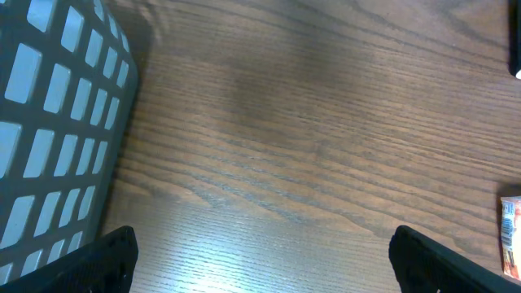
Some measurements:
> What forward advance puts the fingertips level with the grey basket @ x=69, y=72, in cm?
8.2 centimeters
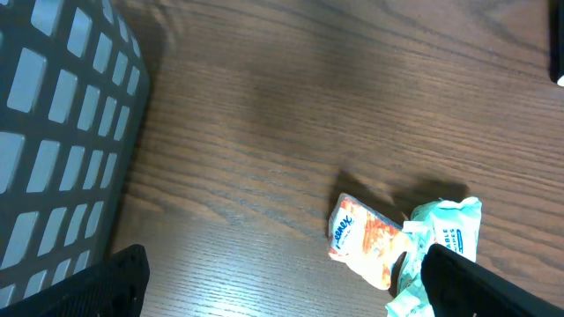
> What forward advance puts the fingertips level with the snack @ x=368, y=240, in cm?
9.6 centimeters
